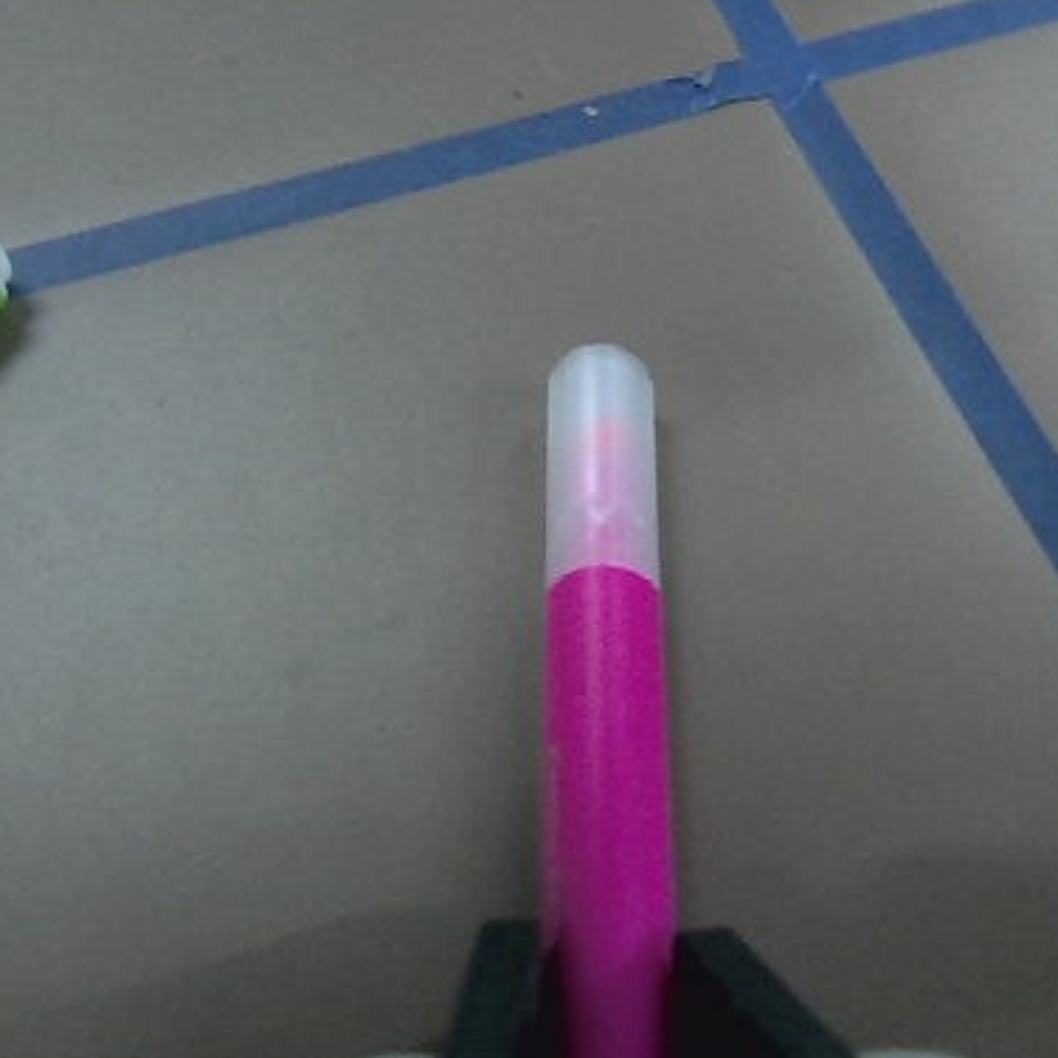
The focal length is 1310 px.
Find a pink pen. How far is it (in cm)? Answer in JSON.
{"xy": [612, 904], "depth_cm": 14.7}
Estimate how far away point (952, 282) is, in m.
0.207
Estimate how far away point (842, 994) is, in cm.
15.7
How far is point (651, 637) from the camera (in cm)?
16.8
